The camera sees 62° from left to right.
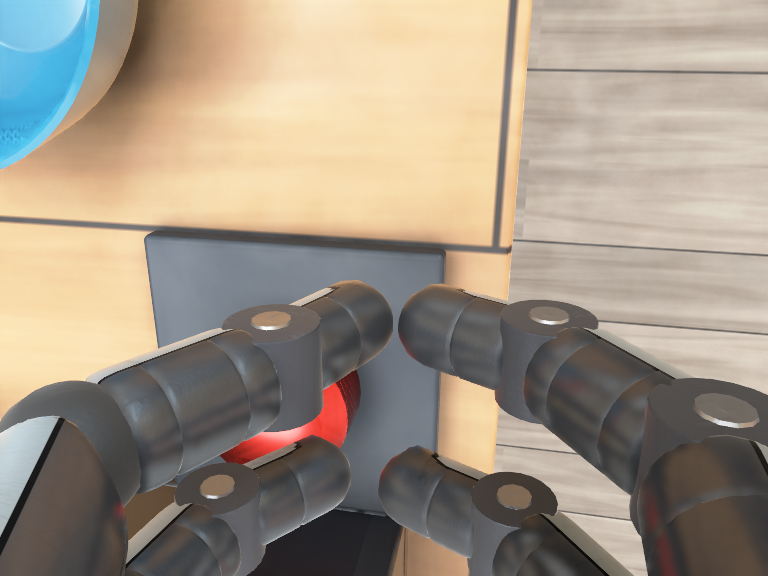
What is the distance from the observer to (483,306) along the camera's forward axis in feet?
0.367

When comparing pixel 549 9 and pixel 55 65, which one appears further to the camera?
pixel 549 9

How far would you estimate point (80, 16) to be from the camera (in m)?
0.189

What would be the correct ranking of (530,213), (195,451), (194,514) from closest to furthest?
(195,451)
(194,514)
(530,213)

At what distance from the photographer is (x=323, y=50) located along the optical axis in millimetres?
186

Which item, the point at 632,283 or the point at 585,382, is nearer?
the point at 585,382

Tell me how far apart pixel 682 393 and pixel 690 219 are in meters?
0.989

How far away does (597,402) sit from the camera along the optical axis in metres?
0.087

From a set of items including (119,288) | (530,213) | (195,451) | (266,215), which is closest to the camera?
(195,451)

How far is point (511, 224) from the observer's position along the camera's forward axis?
19.4 centimetres

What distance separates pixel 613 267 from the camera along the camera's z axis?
3.323ft

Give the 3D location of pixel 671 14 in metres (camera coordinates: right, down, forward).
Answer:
(0.397, -0.378, 0.877)

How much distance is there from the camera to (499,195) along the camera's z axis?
191mm

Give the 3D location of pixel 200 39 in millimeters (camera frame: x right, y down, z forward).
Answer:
(-55, -75, 192)

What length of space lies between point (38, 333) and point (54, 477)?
203 mm

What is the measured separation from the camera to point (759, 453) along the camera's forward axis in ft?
0.224

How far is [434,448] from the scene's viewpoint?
0.217m

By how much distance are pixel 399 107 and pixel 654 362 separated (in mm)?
121

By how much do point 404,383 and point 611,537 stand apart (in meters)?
1.150

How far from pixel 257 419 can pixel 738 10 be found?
3.266ft

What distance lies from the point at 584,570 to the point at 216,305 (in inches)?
5.79

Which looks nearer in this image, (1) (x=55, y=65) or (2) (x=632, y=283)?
(1) (x=55, y=65)

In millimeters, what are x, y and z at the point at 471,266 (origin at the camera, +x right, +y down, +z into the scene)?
(28, -7, 200)
